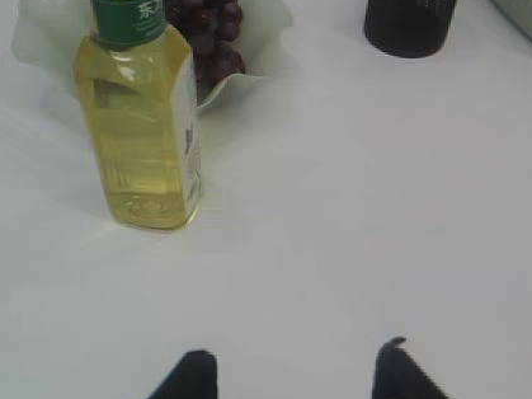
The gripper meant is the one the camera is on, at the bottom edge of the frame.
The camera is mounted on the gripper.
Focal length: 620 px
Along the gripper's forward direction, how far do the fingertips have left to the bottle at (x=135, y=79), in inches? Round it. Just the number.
10

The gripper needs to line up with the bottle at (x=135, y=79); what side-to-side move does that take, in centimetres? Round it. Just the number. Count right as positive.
-9

